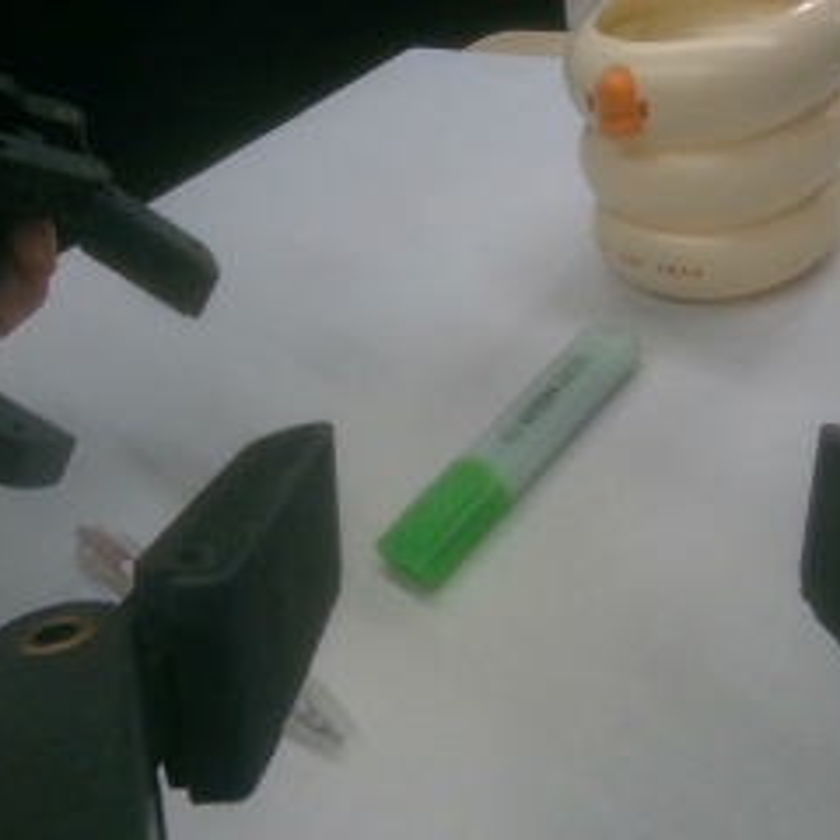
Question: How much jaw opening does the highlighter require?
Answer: 2.3 centimetres

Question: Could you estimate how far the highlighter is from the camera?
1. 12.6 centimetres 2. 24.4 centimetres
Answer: 2

